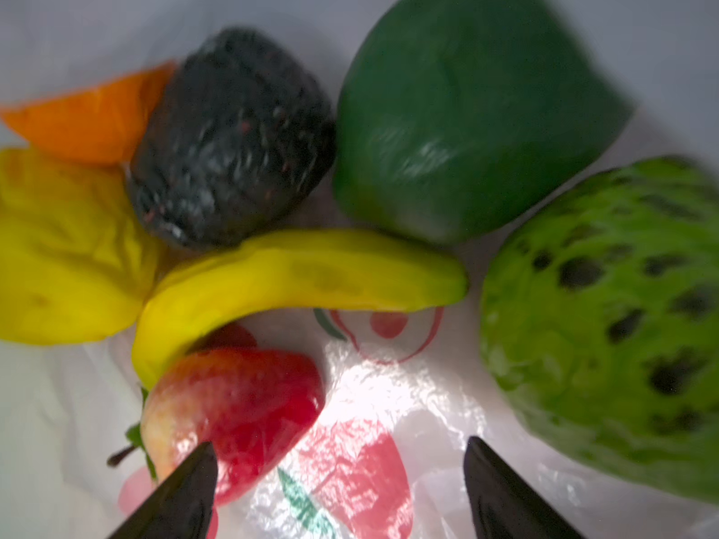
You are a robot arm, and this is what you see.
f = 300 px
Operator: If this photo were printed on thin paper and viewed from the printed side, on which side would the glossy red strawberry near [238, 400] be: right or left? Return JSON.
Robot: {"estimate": "left"}
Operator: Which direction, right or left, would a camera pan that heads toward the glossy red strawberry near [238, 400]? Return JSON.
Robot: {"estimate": "left"}
